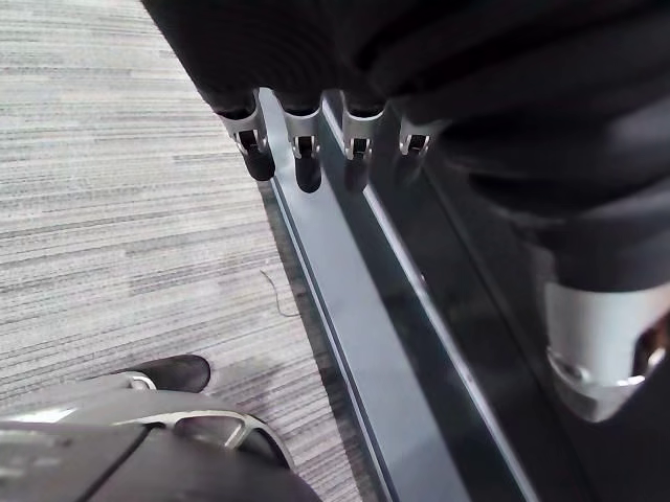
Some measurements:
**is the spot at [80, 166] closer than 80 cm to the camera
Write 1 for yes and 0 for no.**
1

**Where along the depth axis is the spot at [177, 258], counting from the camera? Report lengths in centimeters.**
About 54.8 cm

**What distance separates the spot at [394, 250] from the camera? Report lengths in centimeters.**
About 53.3 cm

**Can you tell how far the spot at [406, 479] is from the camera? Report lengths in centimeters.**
About 39.0 cm

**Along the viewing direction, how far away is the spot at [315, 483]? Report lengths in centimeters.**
About 47.6 cm

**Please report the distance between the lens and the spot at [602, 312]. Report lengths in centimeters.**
About 7.2 cm

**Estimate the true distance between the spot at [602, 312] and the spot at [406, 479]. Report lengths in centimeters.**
About 40.9 cm

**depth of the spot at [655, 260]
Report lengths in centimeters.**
About 6.1 cm

